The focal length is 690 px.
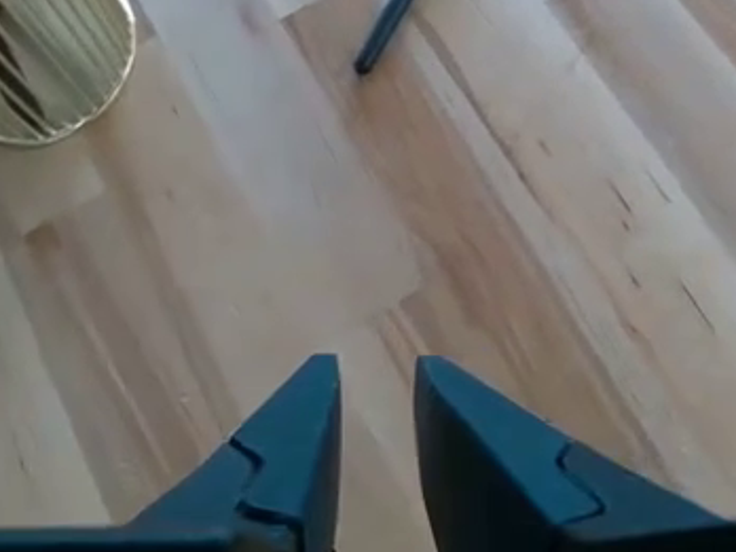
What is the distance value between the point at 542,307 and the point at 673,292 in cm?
4.4

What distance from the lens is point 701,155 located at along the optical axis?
0.248 metres

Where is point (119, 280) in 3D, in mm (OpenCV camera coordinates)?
(-88, 1, 238)

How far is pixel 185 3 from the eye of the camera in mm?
265

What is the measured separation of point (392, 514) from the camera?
0.718 feet

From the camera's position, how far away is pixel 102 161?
0.249 metres

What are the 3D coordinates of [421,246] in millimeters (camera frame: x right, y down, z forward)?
(18, -10, 241)

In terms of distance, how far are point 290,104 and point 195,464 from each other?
0.132 m

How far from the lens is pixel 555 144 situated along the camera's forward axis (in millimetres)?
249

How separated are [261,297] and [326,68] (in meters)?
0.090

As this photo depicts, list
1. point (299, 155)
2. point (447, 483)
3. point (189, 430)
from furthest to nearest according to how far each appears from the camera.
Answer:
1. point (299, 155)
2. point (189, 430)
3. point (447, 483)

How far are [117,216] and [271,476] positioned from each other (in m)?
0.199

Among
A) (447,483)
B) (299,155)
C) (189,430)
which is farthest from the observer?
(299,155)

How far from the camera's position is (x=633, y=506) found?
0.211ft

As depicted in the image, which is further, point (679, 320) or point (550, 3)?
point (550, 3)

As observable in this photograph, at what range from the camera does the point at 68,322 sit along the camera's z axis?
23.4cm

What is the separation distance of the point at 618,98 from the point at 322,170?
0.110 metres

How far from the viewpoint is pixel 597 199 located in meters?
0.244

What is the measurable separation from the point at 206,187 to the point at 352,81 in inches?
2.64

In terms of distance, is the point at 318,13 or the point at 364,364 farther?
the point at 318,13

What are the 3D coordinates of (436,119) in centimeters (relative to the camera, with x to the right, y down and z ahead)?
(2.5, -5.7, 25.2)

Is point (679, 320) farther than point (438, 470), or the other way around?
point (679, 320)

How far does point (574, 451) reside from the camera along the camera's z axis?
0.076 m
